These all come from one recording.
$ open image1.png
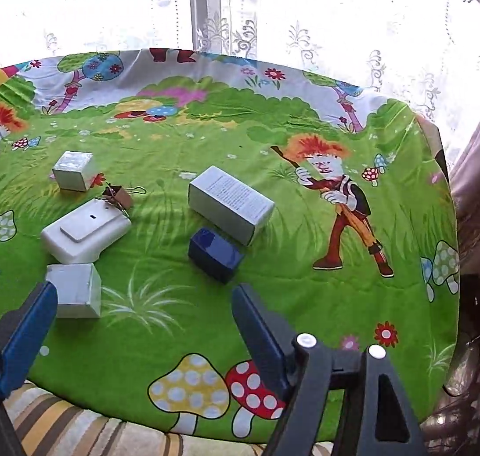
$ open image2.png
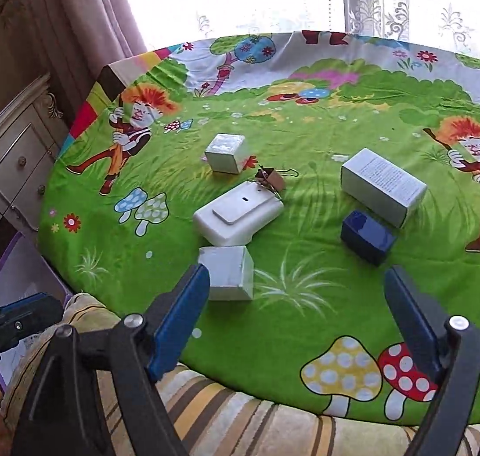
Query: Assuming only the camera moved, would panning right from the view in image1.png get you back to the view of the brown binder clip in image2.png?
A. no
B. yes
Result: A
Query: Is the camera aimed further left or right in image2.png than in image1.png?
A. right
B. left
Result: B
